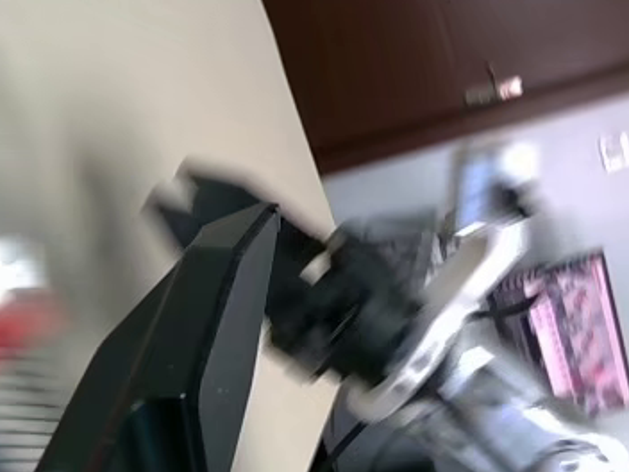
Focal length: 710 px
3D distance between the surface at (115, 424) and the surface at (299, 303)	23.2 centimetres
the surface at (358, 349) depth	30.3 centimetres
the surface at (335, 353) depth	30.7 centimetres
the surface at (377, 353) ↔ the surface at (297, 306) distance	4.0 centimetres
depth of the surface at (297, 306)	30.9 centimetres
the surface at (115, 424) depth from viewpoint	7.8 centimetres
